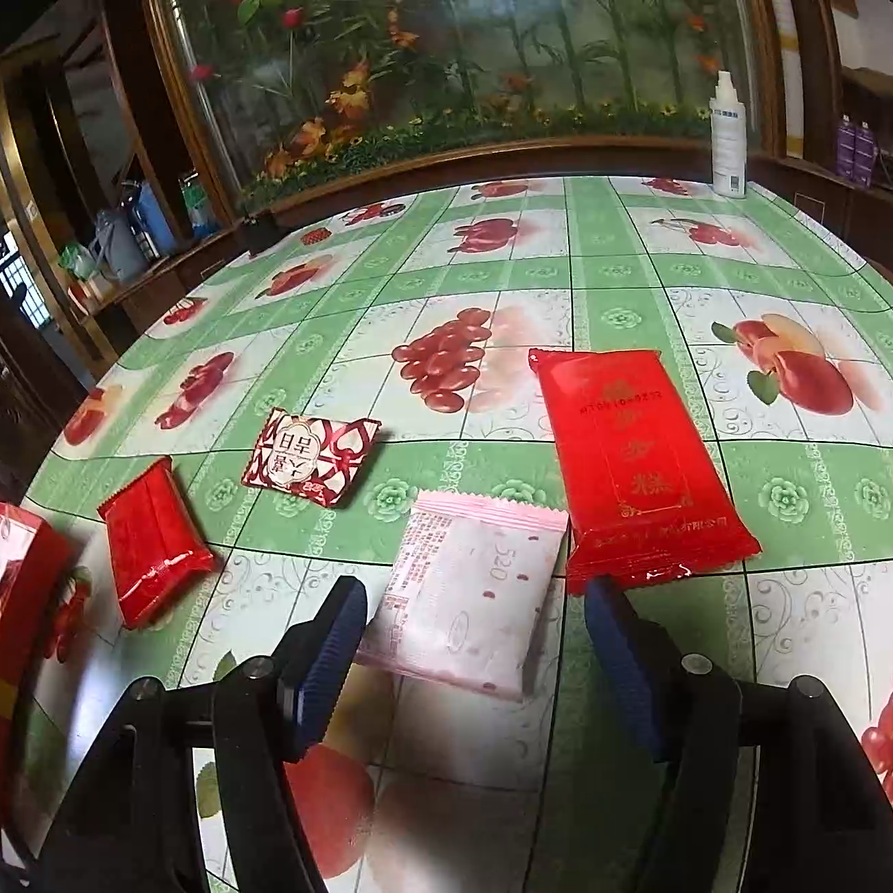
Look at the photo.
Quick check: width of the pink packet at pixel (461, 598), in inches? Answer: 1.8
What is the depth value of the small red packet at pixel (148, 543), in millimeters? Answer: 159
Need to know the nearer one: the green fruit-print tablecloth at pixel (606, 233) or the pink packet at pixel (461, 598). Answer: pink packet
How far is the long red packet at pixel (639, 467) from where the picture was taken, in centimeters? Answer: 13.5
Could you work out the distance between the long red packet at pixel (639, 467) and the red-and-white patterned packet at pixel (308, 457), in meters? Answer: 0.133
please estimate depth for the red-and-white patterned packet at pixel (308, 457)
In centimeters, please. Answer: 17.4
